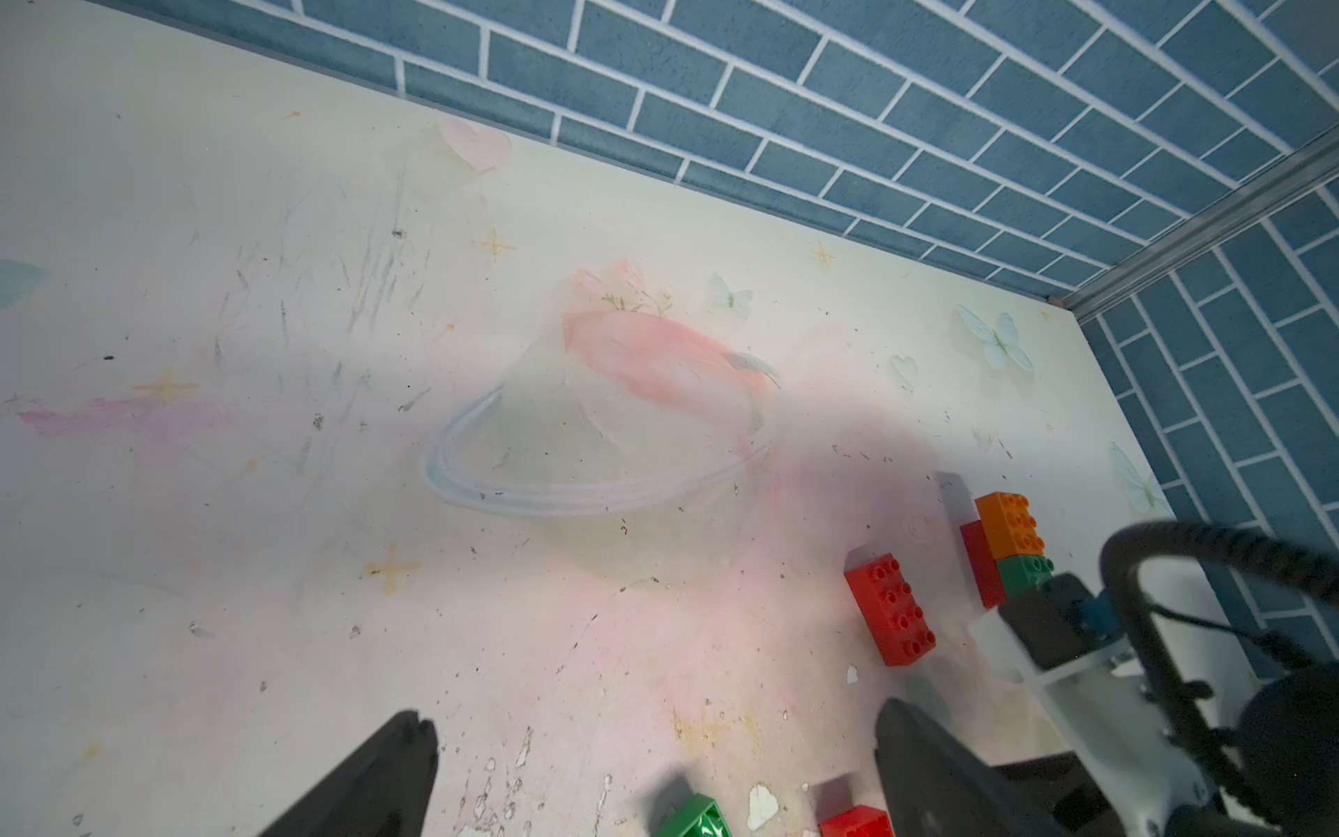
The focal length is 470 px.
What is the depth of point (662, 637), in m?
0.270
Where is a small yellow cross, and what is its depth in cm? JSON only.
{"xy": [164, 388], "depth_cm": 22.7}
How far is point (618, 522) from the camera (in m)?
0.286
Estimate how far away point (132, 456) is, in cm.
21.3
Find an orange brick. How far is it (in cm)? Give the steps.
Location: (1011, 527)
Edge pixels: (986, 534), (1034, 519)
Size in pixels = √((1034 − 986)² + (534 − 519)²) = 50 px
Real size ≈ 3.8 cm
Distance from the camera = focal length × real size ÷ size in pixels = 470 × 3.8 ÷ 50 = 35.7 cm
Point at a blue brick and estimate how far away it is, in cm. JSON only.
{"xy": [755, 100], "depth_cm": 39.9}
